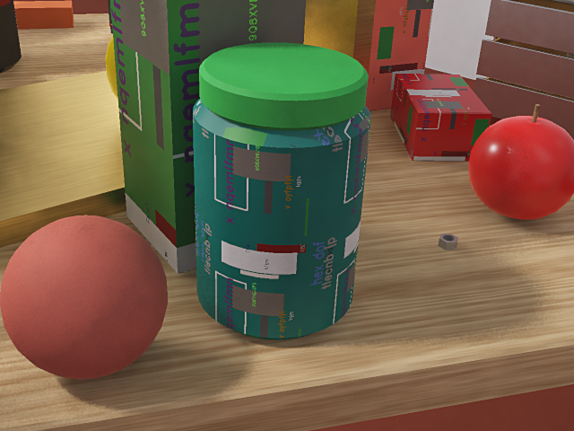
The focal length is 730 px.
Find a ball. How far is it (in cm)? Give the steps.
Location: (83, 297)
Edges: (83, 215), (83, 379)
Span in pixels = 379 - 215 = 164 px
Real span ≈ 6.4 cm
Distance from the camera = focal length · real span / span in pixels = 730 · 6.4 / 164 = 28.5 cm
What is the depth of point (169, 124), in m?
0.337
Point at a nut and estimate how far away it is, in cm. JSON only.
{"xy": [447, 241], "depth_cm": 40.7}
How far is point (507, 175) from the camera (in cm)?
41.1
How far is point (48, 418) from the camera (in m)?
0.287
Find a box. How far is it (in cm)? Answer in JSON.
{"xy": [438, 116], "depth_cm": 49.3}
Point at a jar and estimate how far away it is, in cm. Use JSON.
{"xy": [279, 186], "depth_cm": 28.9}
